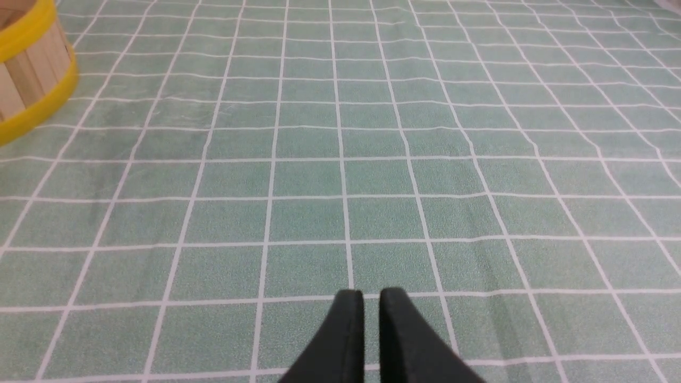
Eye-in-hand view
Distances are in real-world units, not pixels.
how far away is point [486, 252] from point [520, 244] 2.3 centimeters.
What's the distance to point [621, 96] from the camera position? 42.5 centimeters.
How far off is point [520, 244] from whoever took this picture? 29.0 centimeters.
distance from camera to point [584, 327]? 24.9 centimeters.
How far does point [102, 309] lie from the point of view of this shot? 24.6 centimeters.
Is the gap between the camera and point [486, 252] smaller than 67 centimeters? Yes.
